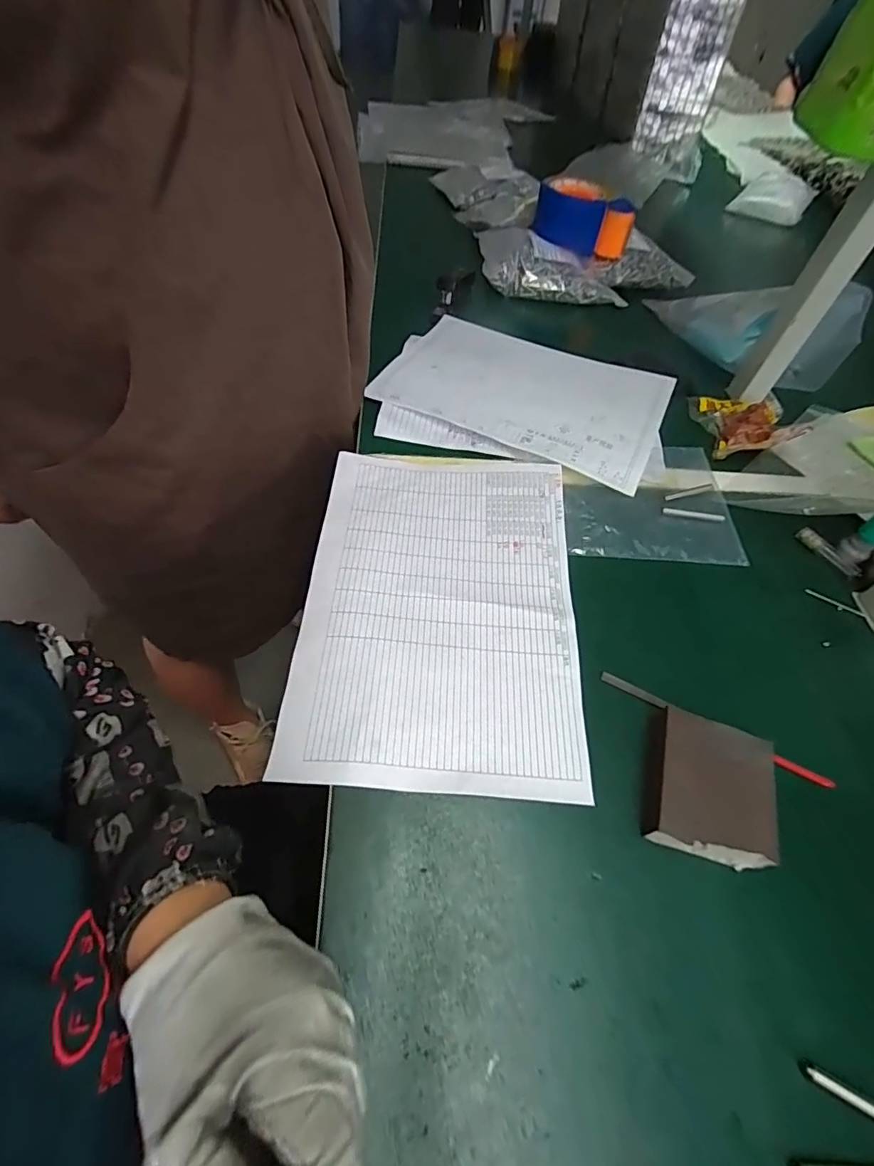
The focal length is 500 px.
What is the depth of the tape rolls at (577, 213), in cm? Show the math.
Opposite edges: (537, 200), (630, 236)
Actual size ≈ 14.5 cm
Size in pixels = sqrt((630 - 537)^2 + (236 - 200)^2) = 100 px
Depth = focal length * actual size / size in pixels = 500 * 14.5 / 100 = 72.5 cm
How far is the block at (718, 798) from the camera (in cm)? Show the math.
Opposite edges: (654, 713), (776, 865)
Actual size ≈ 12.3 cm
Size in pixels = sqrt((776 - 654)^2 + (865 - 713)^2) = 195 px
Depth = focal length * actual size / size in pixels = 500 * 12.3 / 195 = 31.5 cm
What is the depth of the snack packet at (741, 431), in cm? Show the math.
Opposite edges: (704, 428), (809, 425)
Actual size ≈ 11.6 cm
Size in pixels = sqrt((809 - 704)^2 + (428 - 425)^2) = 105 px
Depth = focal length * actual size / size in pixels = 500 * 11.6 / 105 = 55.2 cm
